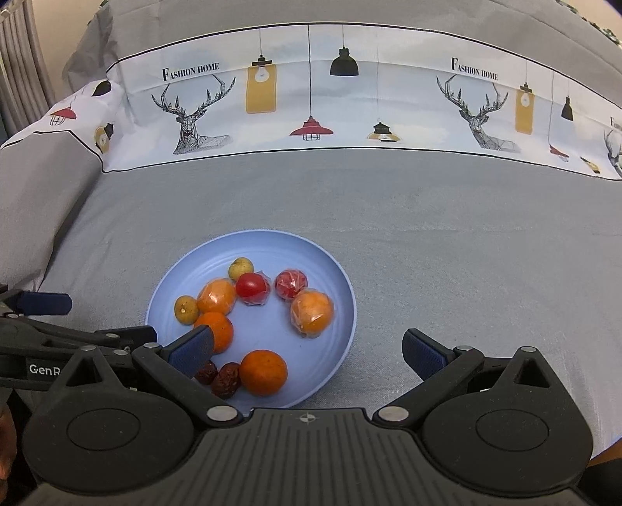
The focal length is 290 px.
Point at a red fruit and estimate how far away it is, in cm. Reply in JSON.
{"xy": [290, 281], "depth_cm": 27.6}
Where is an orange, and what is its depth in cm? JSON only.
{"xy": [262, 368], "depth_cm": 21.9}
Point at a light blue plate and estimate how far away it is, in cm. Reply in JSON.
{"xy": [262, 327], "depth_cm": 27.3}
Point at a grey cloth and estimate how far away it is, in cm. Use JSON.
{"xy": [493, 255], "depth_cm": 31.4}
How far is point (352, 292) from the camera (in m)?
0.26
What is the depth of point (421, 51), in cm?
46.1
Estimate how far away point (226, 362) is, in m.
0.25
